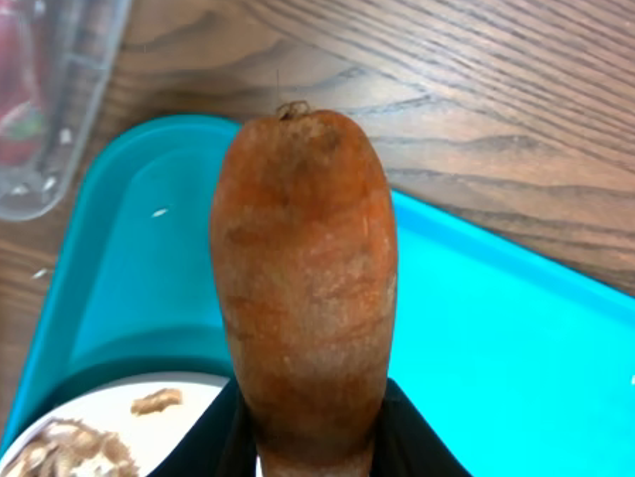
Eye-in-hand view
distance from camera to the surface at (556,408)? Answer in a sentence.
The depth of the surface at (556,408) is 24.9 centimetres.
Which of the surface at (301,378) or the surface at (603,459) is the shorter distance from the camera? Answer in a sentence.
Of the surface at (301,378) and the surface at (603,459), the lower depth value goes to the surface at (301,378).
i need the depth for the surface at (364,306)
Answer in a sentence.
From the look of it, the surface at (364,306) is 7.0 centimetres from the camera.
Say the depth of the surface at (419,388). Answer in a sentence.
The surface at (419,388) has a depth from the camera of 23.8 centimetres.
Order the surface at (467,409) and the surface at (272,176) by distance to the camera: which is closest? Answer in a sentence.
From the camera's viewpoint, the closer of the surface at (467,409) and the surface at (272,176) is the surface at (272,176).
